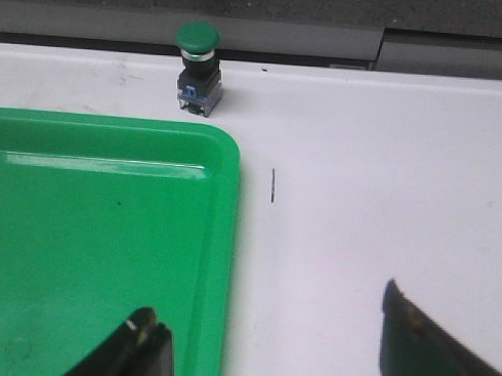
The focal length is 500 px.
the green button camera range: 0.423 m
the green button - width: 0.036 m
